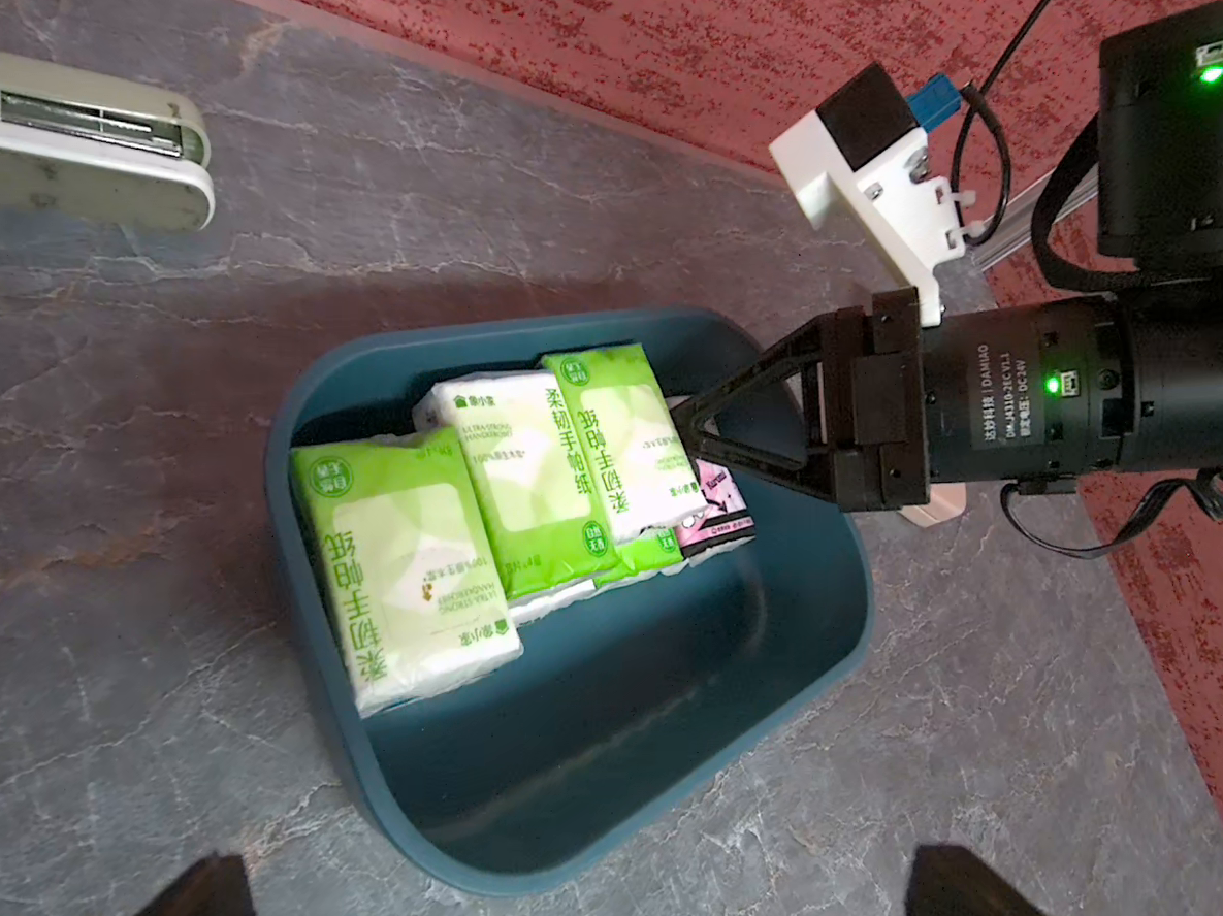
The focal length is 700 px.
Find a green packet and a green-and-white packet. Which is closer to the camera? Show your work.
Green packet: pixel (393, 524), depth ≈ 20.5 cm
Green-and-white packet: pixel (640, 467), depth ≈ 27.2 cm
Comparison: 20.5 < 27.2
Closer: green packet
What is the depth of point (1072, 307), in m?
0.23
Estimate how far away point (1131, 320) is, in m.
0.21
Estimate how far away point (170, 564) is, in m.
0.23
